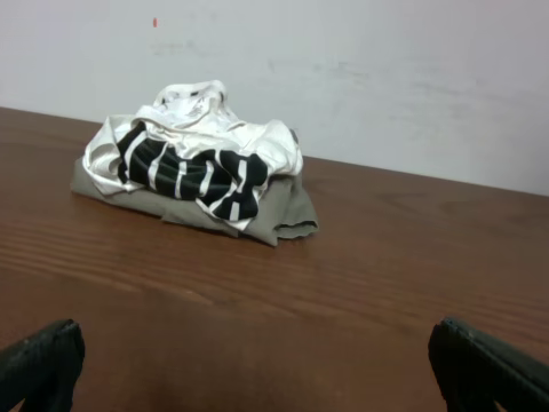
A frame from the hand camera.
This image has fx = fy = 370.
nearer the camera? the spot at pixel [344, 262] or the spot at pixel [105, 95] Answer: spot at pixel [344, 262]
From the spot at pixel [344, 262], how far is the spot at pixel [105, 95], in inches? Just the number. Answer: 18.0
Between the spot at pixel [200, 369] and the spot at pixel [337, 363], what's the distance, in inches? Just the number. Answer: 4.1
Which object, the spot at pixel [106, 68] or the spot at pixel [200, 369], has more distance to the camera? Answer: spot at pixel [106, 68]
how far away is the spot at pixel [467, 93] from the camera in this shot
(in inches) Just the number. Answer: 22.2
Which has more distance from the camera: the spot at pixel [311, 101] or the spot at pixel [337, 363]? Answer: spot at pixel [311, 101]
